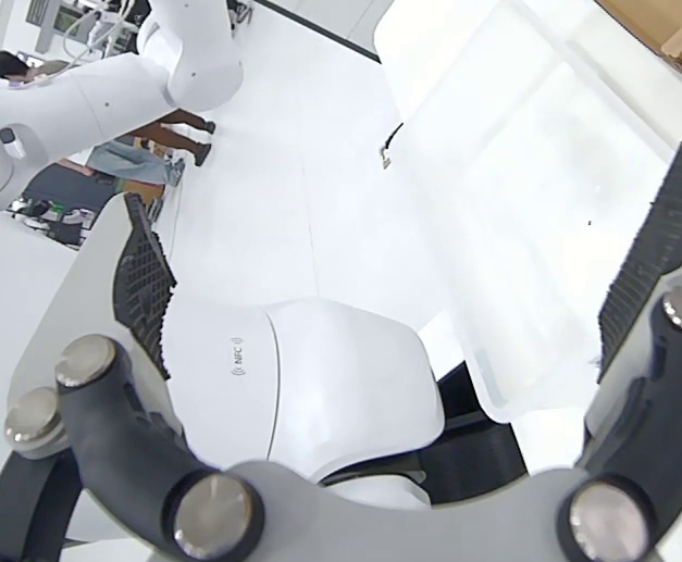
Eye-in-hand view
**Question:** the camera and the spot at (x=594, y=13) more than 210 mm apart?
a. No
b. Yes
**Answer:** b

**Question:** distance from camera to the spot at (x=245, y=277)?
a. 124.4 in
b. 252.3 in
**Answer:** a

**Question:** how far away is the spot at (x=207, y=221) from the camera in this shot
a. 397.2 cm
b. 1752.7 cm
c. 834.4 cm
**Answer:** a

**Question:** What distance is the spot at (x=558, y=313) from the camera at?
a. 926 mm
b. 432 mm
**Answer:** b

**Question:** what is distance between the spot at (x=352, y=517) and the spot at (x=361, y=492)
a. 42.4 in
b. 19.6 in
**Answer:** b

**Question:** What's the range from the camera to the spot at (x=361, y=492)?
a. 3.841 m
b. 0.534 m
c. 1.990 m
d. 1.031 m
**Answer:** b

